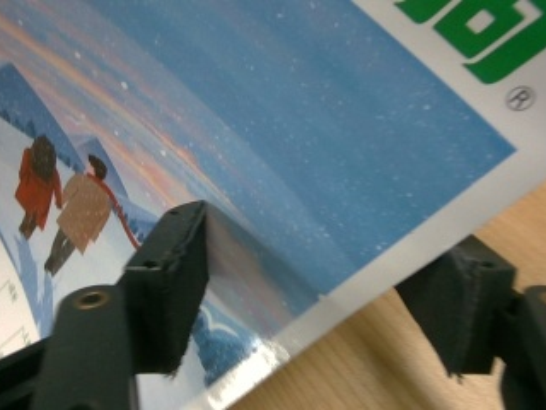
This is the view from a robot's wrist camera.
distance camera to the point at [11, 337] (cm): 16
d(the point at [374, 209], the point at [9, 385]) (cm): 8
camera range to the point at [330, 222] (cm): 10
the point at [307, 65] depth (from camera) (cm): 10
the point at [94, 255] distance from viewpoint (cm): 15
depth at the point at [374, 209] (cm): 9
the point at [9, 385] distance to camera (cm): 6
